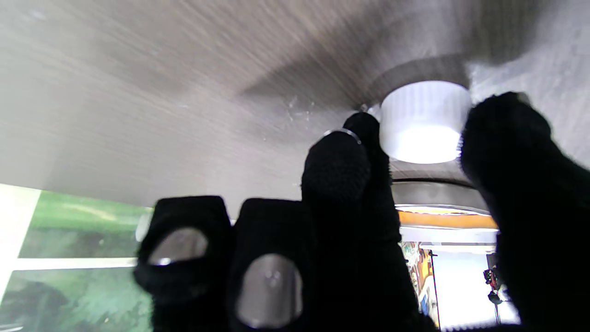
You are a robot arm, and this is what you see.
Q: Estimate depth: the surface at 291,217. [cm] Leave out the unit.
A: 6.2
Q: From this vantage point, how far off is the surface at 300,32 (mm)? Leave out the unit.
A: 65
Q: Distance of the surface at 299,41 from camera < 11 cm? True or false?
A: True
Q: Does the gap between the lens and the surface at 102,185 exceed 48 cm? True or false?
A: False
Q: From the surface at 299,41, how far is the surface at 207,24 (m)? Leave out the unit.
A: 0.024
